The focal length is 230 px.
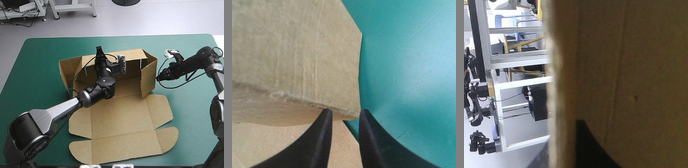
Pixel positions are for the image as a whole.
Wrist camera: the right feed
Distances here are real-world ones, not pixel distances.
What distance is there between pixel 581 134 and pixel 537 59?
1822mm

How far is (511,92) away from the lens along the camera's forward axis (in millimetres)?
2522

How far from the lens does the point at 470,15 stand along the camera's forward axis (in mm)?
1521

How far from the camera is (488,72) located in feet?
5.999

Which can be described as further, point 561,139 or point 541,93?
point 541,93

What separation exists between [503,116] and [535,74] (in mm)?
1583

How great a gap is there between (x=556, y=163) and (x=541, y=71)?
347.8cm

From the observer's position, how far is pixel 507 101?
2538mm

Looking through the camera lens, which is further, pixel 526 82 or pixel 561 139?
pixel 526 82

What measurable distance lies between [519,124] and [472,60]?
44.89 inches

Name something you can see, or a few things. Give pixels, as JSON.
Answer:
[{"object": "board", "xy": [644, 61]}]

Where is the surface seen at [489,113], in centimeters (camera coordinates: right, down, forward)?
(-83.7, 28.3, 221.4)

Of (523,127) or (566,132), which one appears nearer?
(566,132)

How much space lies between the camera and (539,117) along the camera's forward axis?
218.4 cm

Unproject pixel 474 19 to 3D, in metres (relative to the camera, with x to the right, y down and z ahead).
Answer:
(-0.693, -0.440, 1.540)

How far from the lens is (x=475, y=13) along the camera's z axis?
5.005 feet

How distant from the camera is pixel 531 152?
2870 mm

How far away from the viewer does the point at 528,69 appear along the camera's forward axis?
3483mm
